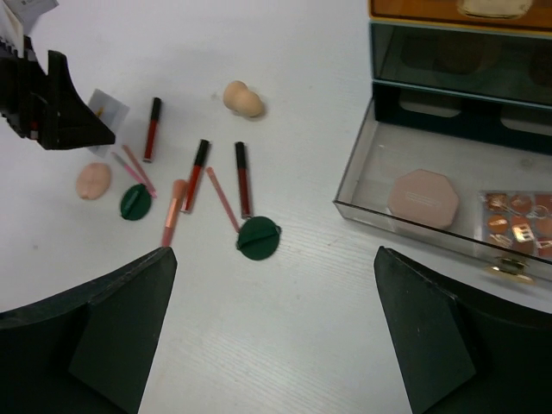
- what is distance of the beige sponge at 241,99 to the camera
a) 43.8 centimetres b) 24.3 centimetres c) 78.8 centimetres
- a
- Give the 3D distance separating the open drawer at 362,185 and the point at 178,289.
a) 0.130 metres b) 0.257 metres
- b
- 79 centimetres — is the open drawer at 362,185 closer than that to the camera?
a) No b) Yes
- b
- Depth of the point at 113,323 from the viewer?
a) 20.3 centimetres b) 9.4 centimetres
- b
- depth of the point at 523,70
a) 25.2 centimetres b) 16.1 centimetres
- a
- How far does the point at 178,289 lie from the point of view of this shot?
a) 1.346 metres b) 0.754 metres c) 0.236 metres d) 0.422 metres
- d
